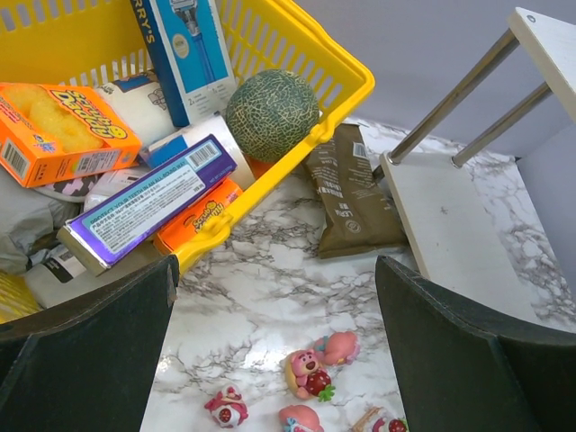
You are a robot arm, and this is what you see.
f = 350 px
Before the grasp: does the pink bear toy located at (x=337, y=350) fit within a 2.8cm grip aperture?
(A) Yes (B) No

B

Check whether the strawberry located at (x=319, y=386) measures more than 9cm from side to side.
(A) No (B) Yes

A

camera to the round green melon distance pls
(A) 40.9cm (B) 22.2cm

A

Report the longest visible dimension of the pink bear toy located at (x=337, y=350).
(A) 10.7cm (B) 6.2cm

B

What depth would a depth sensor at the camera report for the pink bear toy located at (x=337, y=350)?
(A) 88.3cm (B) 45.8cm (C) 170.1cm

B

